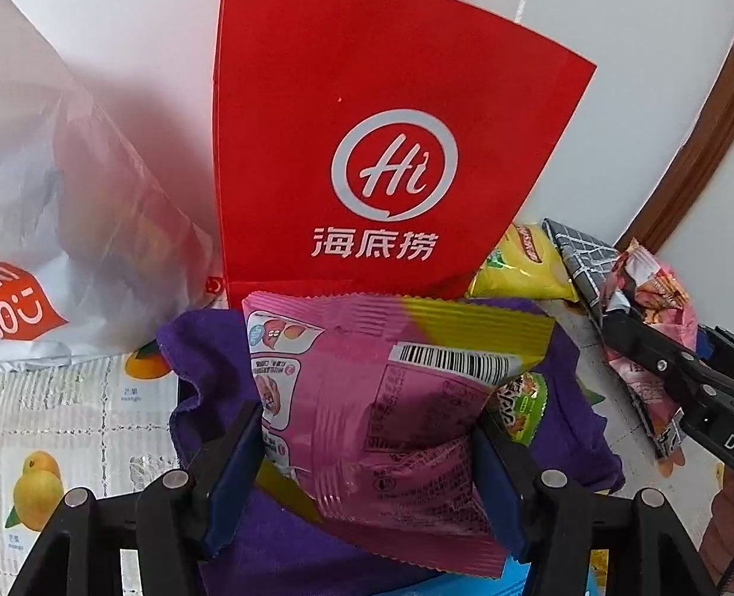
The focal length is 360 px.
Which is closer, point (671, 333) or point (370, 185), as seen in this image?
point (671, 333)

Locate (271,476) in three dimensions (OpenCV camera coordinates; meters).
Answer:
(-0.031, 0.058, 0.105)

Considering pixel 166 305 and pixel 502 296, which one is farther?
pixel 502 296

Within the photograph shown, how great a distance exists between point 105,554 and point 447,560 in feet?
0.336

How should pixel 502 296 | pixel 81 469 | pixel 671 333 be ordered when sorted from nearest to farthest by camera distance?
pixel 671 333 < pixel 81 469 < pixel 502 296

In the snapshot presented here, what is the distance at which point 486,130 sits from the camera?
207 mm

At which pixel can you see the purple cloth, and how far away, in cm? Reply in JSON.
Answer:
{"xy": [264, 560], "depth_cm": 17.6}

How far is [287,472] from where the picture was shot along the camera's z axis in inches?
3.66

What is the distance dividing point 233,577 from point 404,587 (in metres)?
0.099

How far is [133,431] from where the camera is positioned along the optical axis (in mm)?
213

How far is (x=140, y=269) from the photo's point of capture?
20.9 cm

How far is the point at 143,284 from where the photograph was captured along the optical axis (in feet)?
0.710

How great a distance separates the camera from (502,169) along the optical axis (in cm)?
23.5

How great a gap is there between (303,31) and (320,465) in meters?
0.182

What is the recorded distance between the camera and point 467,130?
20.6cm

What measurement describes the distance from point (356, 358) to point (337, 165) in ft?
0.497

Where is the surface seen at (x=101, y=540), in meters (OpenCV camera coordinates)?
(-0.058, 0.052, 0.050)

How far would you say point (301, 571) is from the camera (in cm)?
17.5
